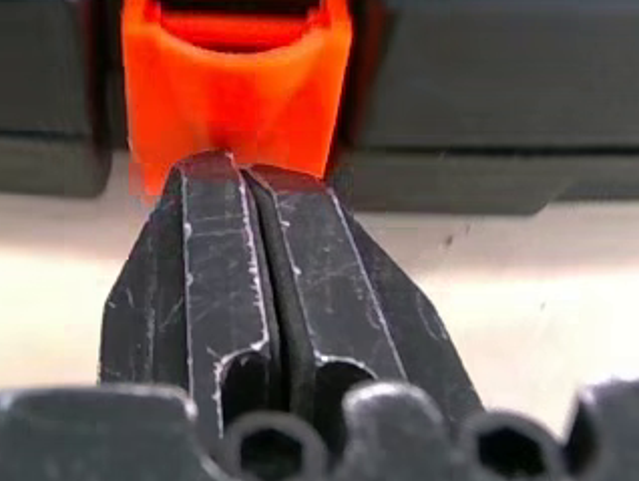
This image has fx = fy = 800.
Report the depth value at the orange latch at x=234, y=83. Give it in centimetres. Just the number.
8.9
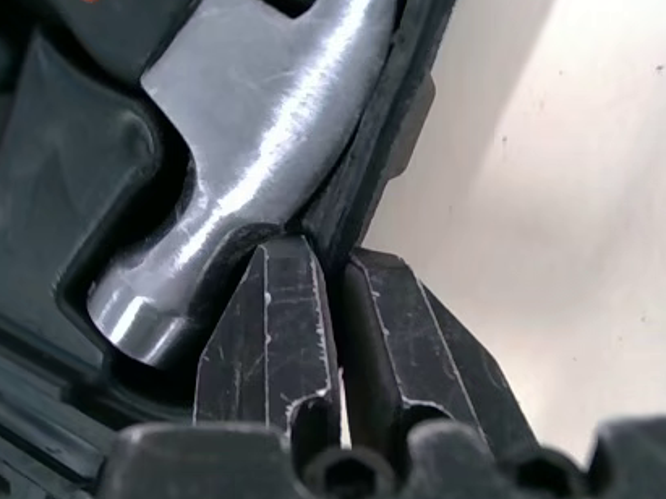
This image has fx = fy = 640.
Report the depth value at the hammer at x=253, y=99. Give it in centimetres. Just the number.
9.9
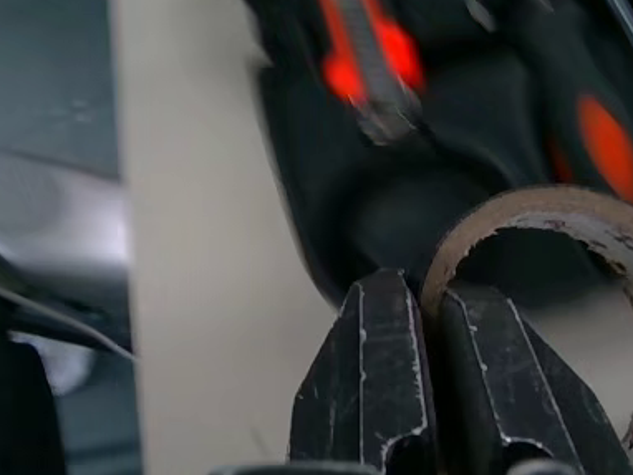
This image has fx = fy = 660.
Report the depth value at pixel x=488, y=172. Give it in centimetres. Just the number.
19.2
